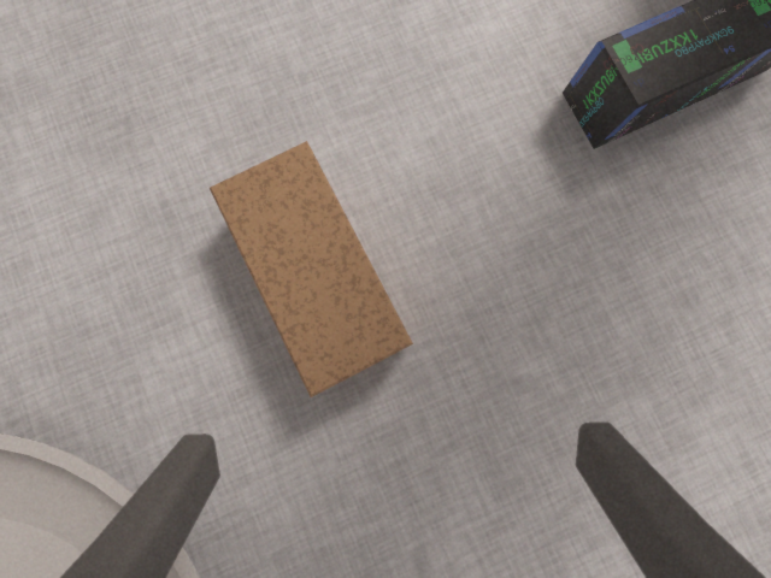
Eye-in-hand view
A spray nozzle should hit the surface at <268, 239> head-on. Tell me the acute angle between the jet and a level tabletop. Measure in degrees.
90°

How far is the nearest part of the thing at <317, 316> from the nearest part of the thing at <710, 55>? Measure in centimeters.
10 cm

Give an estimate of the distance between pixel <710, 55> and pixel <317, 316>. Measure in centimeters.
15 cm

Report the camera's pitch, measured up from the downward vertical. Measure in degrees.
8°

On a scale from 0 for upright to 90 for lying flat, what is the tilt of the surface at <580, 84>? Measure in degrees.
0°

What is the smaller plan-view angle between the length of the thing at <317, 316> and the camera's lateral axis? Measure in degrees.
63°

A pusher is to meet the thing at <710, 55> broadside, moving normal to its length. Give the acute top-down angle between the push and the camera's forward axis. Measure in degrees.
25°

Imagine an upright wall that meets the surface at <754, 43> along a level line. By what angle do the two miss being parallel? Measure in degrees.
89°

